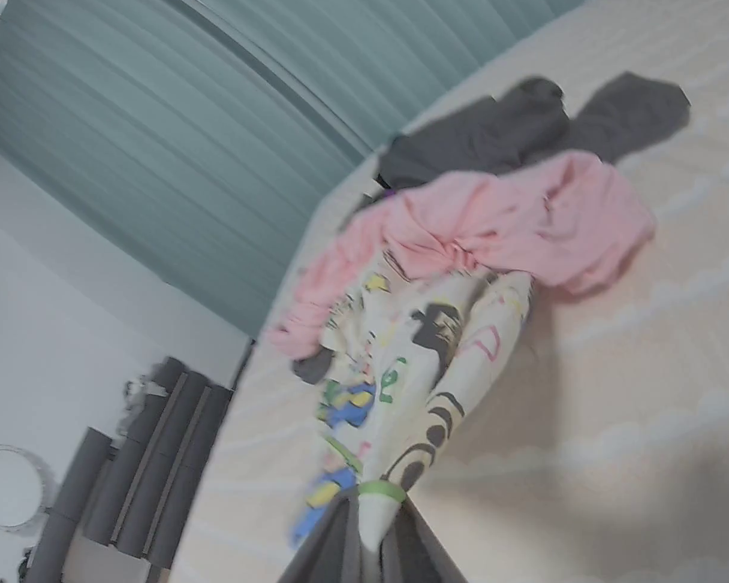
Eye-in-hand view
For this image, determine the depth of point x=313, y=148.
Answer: 1.42 m
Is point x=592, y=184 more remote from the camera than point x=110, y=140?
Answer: no
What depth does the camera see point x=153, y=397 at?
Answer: 1.55 m
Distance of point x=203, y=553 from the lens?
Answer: 0.34 m
